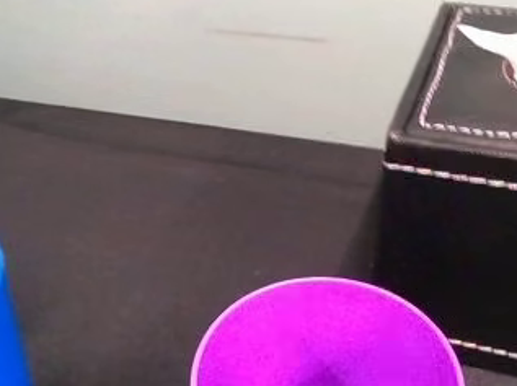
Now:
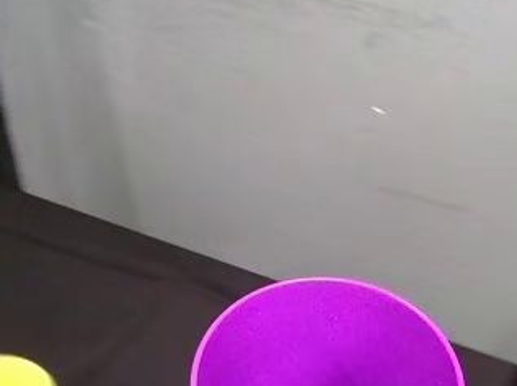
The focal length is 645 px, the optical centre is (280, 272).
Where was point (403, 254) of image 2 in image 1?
[267, 107]
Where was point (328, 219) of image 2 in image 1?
[180, 81]
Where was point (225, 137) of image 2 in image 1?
[46, 2]
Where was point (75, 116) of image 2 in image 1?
out of view
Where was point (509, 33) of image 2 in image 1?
out of view
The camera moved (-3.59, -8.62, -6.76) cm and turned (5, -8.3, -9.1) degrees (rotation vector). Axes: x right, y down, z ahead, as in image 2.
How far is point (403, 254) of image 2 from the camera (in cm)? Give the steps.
Match in image 1: (267, 107)
Lens distortion: small
Without the rotation = (267, 107) rotated by (-5, 8.3, 9.1) degrees = (382, 172)
Shift in y = 172 − 254 = -82 px
Pixels from centre = 172 − 272 = -100 px
Depth = (focal length × move down − pixels from centre × move ahead) / shift = (645 × (-8.62) − (-100) × (-6.76)) / (-82) = (-5559.9 − 676) / (-82) = -6235.9 / (-82) = 76.0 cm
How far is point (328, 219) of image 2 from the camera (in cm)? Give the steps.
Match in image 1: (180, 81)
Lens distortion: small
Without the rotation = (180, 81) rotated by (-5, 8.3, 9.1) degrees = (301, 136)
Shift in y = 136 − 219 = -83 px
Pixels from centre = 136 − 272 = -136 px
Depth = (focal length × move down − pixels from centre × move ahead) / shift = (645 × (-8.62) − (-136) × (-6.76)) / (-83) = (-5559.9 − 919.36) / (-83) = -6479.26 / (-83) = 78.1 cm
